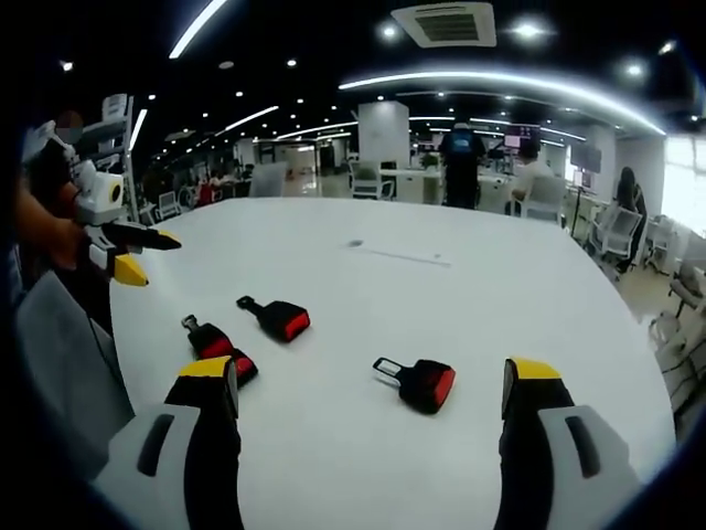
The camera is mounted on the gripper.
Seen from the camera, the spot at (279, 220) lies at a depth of 0.9 meters.
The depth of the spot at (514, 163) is 2.7 meters.
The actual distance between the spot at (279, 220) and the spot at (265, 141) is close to 6.0 meters.
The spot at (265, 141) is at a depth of 5.5 meters.
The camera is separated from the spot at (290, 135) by 5.5 meters.
